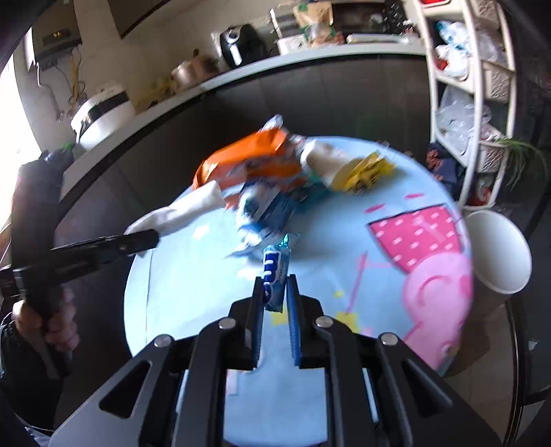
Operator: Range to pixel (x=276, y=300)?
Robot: 11.8 centimetres
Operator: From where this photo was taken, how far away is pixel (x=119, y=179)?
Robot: 52.3 centimetres
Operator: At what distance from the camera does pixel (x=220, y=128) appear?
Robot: 107.9 centimetres
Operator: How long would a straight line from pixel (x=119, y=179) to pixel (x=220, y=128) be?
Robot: 71.9 centimetres
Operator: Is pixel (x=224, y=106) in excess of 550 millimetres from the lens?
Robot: yes
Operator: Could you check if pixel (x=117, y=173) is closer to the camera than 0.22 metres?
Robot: no
